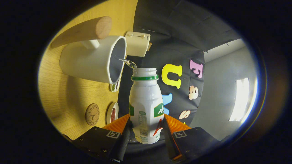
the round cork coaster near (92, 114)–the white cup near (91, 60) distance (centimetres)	24
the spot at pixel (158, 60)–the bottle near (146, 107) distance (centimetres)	93
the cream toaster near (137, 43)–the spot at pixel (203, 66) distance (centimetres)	142
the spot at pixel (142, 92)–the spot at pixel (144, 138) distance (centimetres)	11
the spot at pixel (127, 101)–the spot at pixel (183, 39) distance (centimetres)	139
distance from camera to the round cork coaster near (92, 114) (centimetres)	20
